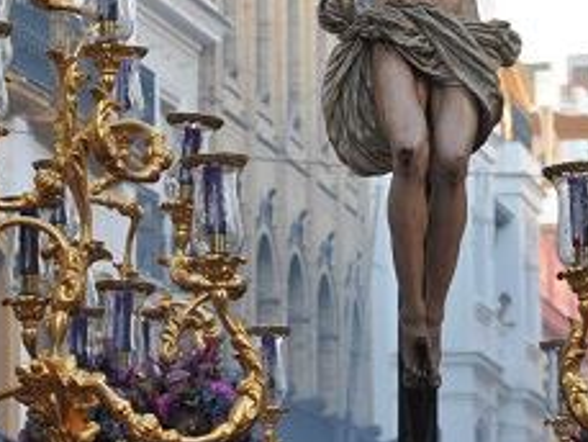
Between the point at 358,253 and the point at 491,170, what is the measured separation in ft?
36.2

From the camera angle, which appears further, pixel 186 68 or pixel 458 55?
pixel 186 68

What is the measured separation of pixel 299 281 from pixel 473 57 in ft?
134

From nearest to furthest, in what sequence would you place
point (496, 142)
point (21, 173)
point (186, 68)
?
point (21, 173) → point (186, 68) → point (496, 142)

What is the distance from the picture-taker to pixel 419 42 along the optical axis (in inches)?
419

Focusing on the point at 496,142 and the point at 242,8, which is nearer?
the point at 242,8

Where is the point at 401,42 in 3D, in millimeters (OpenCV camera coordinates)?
(277, -459, 10645)

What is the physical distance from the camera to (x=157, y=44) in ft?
140

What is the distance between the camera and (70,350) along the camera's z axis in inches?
432

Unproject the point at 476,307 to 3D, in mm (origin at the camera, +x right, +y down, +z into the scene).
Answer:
(2822, 1332, 64135)

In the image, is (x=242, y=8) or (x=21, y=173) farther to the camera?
(x=242, y=8)

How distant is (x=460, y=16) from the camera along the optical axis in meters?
10.8

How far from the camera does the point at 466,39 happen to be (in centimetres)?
1068

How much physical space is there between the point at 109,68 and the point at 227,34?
3569 centimetres

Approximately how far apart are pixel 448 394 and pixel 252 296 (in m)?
13.5

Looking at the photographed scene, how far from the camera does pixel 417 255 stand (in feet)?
35.4

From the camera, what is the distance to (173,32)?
43.3 meters

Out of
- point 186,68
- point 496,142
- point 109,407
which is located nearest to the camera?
point 109,407

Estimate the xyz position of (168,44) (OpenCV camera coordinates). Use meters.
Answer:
(-1.31, -1.83, 43.16)

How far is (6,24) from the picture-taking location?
1064cm

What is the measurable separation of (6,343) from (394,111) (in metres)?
23.2

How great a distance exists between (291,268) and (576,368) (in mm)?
40776

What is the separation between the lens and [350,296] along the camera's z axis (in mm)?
53789
